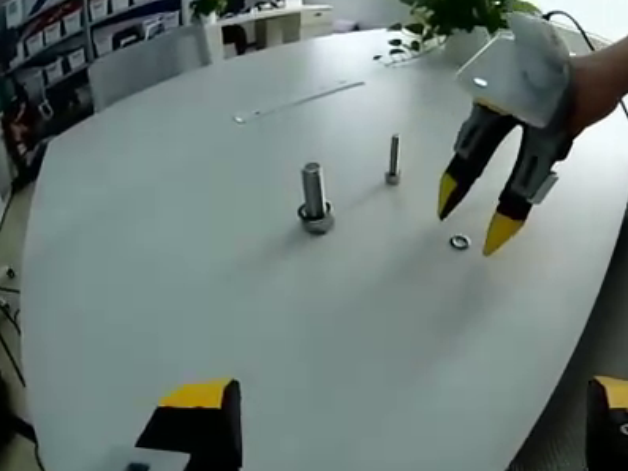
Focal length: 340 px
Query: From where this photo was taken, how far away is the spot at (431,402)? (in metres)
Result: Around 0.192 m.
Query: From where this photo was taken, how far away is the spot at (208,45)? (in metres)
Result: Around 0.993 m.
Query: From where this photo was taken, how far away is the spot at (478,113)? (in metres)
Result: Around 0.252 m.
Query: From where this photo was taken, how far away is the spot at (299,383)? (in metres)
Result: Around 0.217 m.
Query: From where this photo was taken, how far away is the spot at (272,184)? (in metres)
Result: Around 0.404 m.
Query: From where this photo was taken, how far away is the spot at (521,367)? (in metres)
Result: Around 0.195 m.
